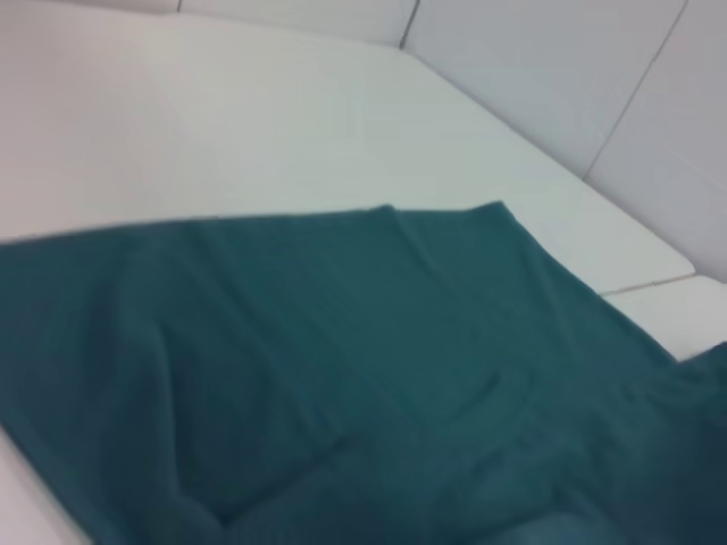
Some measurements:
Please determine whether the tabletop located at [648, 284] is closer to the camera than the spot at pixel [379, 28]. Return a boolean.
true
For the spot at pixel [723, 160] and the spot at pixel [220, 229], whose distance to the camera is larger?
the spot at pixel [723, 160]
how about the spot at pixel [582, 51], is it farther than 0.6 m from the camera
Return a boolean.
true
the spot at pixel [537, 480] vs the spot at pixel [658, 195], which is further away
the spot at pixel [658, 195]
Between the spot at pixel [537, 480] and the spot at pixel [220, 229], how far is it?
~0.275 m
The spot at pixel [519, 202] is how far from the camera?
~0.763 m
